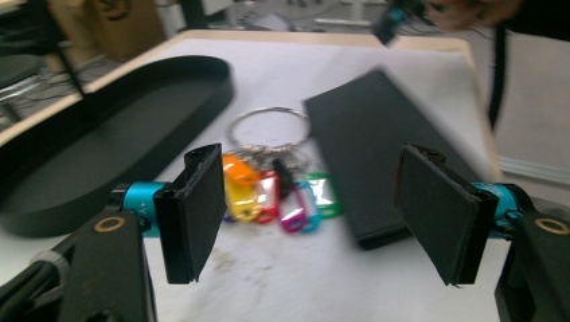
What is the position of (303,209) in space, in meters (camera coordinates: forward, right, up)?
(0.220, 0.014, -0.037)

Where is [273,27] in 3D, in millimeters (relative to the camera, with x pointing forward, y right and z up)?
(1871, -74, 859)

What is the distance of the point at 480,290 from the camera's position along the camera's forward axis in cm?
17.0

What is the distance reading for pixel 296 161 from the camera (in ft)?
0.866

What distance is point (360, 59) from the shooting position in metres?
0.432

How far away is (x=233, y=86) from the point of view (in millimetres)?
366

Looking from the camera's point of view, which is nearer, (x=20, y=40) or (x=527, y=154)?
(x=527, y=154)

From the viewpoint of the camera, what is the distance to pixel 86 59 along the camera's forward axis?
235.4 cm

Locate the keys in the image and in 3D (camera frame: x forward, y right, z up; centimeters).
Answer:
(276, 195), at (22.8, -0.7, -2.7)

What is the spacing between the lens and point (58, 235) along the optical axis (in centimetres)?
22.5

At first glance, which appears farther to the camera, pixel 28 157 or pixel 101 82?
pixel 101 82

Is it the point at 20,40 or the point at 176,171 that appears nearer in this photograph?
the point at 176,171

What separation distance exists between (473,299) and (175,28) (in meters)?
2.265

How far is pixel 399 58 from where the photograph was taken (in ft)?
1.387

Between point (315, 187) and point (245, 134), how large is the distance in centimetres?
10.7

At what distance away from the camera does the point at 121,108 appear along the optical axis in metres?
0.376

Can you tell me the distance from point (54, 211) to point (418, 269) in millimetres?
255

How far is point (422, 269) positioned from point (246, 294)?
11.2cm
